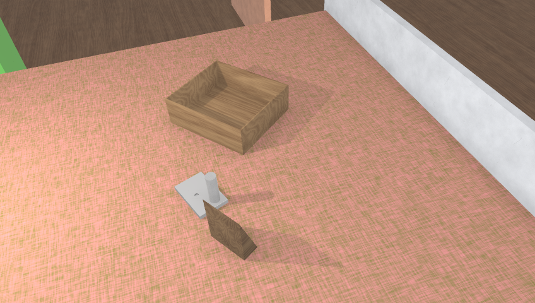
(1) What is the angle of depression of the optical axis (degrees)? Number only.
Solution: 44
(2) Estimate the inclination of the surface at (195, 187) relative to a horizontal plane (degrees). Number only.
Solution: 0
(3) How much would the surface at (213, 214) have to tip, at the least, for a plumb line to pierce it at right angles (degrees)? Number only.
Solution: 90
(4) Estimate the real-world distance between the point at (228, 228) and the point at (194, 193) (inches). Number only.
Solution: 5.8
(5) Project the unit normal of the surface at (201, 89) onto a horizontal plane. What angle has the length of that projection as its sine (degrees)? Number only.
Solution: 90
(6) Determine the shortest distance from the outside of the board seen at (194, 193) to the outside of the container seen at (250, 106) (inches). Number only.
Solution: 3.3
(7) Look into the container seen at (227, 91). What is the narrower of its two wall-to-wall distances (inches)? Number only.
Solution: 6.5
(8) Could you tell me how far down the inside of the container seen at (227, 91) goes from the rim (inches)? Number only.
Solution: 2.4
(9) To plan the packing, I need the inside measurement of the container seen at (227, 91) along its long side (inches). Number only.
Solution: 7.4
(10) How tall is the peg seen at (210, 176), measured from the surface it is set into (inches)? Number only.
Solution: 2.3
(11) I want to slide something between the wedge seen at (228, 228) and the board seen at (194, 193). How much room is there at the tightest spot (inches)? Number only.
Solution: 1.3
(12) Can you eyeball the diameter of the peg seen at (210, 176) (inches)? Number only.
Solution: 0.8
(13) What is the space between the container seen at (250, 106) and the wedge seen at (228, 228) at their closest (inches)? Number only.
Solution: 6.5
